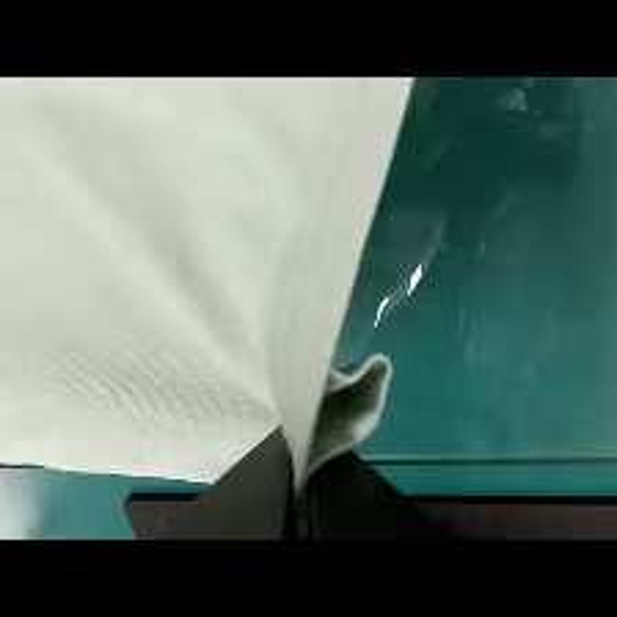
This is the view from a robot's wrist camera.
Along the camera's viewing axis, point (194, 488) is 342 mm out.
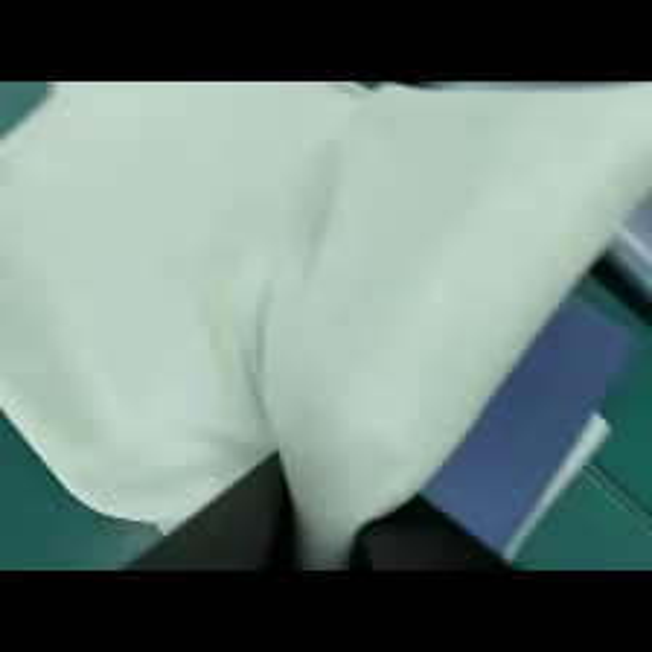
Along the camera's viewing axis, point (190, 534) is 115 mm out.
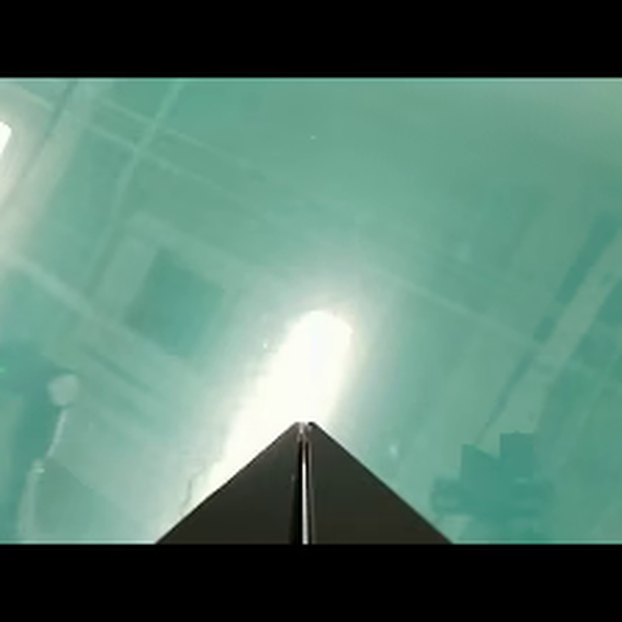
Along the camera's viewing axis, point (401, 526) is 108 mm out.
